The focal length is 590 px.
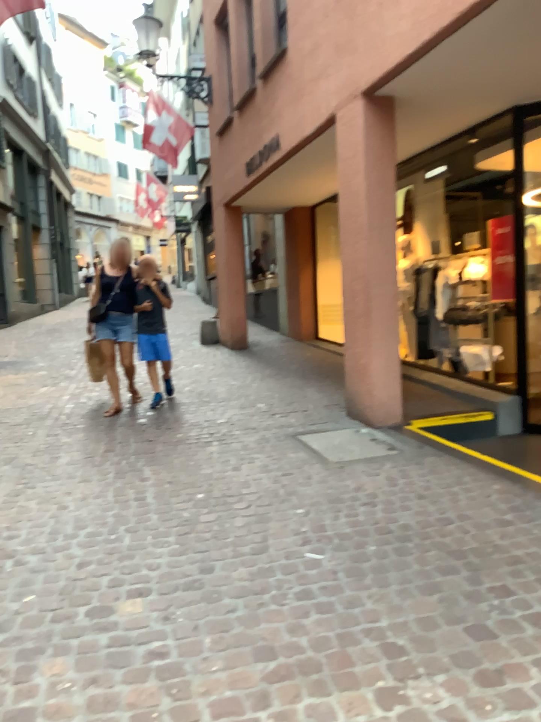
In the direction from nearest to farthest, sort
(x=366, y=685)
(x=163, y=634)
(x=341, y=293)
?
(x=366, y=685), (x=163, y=634), (x=341, y=293)

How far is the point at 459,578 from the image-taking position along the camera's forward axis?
2.48m

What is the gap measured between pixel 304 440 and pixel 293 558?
6.12ft

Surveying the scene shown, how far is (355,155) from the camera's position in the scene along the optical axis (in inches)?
186

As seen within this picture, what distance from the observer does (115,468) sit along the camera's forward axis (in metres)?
4.05

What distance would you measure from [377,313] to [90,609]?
320cm

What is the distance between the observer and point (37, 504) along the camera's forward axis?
3471 mm

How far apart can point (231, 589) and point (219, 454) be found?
5.97 ft

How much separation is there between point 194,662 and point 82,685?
37cm

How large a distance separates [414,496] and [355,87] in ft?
10.2

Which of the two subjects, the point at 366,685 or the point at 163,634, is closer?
the point at 366,685

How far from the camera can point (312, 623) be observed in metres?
2.22

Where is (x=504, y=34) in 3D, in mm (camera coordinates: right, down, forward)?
(1415, -1920, 3566)

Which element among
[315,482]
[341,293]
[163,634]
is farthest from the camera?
[341,293]

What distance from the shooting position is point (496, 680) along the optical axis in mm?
1867

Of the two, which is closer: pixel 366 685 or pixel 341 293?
pixel 366 685

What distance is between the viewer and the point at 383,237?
4.74 meters

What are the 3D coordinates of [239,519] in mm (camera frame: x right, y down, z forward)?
(-159, 885, 3164)

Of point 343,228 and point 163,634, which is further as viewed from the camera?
point 343,228

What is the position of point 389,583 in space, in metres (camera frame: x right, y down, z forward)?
(0.50, 0.96, 2.47)

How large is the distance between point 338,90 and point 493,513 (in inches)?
140

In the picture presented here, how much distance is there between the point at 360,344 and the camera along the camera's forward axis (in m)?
4.89

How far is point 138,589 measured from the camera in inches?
98.6
